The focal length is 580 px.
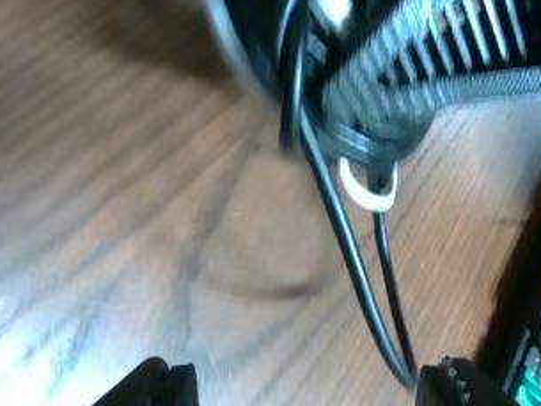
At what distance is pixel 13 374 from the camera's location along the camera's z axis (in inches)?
6.46

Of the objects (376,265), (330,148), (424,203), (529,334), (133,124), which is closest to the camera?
(330,148)

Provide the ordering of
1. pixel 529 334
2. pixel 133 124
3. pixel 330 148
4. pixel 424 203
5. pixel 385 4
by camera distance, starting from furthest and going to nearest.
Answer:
pixel 529 334, pixel 424 203, pixel 133 124, pixel 330 148, pixel 385 4

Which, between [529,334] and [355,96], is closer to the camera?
[355,96]

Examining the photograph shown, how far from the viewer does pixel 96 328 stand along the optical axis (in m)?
0.180

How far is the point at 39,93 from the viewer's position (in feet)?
0.555

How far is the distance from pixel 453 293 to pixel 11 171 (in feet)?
0.794

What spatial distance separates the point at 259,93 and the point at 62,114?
79 mm

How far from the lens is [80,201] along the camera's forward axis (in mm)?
177

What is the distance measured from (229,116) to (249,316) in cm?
7.6

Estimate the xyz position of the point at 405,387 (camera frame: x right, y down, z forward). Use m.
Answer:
(0.067, 0.091, 0.284)

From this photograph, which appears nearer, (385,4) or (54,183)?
(385,4)

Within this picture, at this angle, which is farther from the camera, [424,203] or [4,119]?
[424,203]

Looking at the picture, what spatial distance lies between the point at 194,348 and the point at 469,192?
0.201 metres

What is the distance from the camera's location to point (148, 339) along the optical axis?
192mm

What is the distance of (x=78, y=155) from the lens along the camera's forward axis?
0.177 metres

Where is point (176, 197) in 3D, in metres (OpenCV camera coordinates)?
(-0.032, -0.002, 0.200)

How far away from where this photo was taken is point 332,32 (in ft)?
0.453

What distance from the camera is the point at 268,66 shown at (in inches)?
5.79

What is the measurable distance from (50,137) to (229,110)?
67 mm

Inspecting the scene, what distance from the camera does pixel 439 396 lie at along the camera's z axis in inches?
3.03

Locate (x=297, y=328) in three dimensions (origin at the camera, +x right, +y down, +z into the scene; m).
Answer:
(0.011, 0.051, 0.238)

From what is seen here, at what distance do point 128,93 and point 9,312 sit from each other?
2.94 inches
